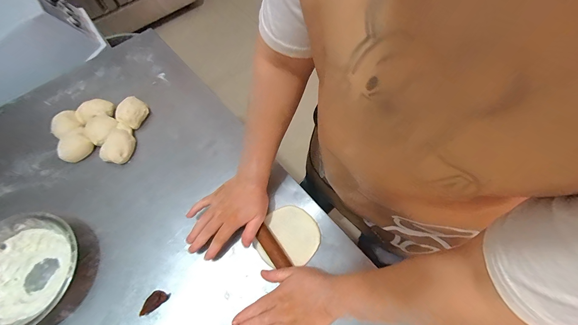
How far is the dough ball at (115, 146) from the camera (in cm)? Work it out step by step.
Edge pixels: (129, 127), (108, 162)
Physical size ≈ 8.6 cm
Apparent size = √((129 − 108)² + (162 − 127)²) = 41 px
Focal length ≈ 270 px
Distance from the camera = focal length × physical size / apparent size = 270 × 8.6 / 41 = 56.6 cm
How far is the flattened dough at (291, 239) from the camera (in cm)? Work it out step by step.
Edge pixels: (253, 243), (320, 243)
Physical size ≈ 12.5 cm
Apparent size = 320 − 253 = 67 px
Distance from the camera = focal length × physical size / apparent size = 270 × 12.5 / 67 = 50.4 cm
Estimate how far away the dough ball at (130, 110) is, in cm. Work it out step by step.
Edge pixels: (118, 104), (145, 120)
Physical size ≈ 7.0 cm
Apparent size = √((145 − 118)² + (120 − 104)²) = 31 px
Distance from the camera = focal length × physical size / apparent size = 270 × 7.0 / 31 = 61.0 cm
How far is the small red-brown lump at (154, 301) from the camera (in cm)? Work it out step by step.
Edge pixels: (138, 315), (166, 293)
Physical size ≈ 6.1 cm
Apparent size = √((166 − 138)² + (315 − 293)²) = 36 px
Distance from the camera = focal length × physical size / apparent size = 270 × 6.1 / 36 = 45.8 cm
